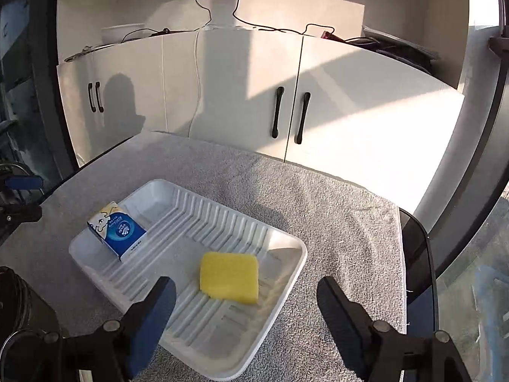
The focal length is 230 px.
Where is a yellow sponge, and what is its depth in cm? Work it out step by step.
Pixel: (228, 276)
Endpoints: (199, 276), (258, 279)
Apparent size = √((258 - 199)² + (279 - 276)²) = 59 px
Physical size ≈ 6.6 cm
Depth = focal length × physical size / apparent size = 230 × 6.6 / 59 = 25.7 cm
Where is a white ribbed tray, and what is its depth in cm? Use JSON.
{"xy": [275, 289], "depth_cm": 26.2}
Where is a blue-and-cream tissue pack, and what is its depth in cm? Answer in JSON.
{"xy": [118, 231], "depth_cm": 27.4}
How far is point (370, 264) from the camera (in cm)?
30.3
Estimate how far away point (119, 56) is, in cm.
54.6
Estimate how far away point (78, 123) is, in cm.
83.8
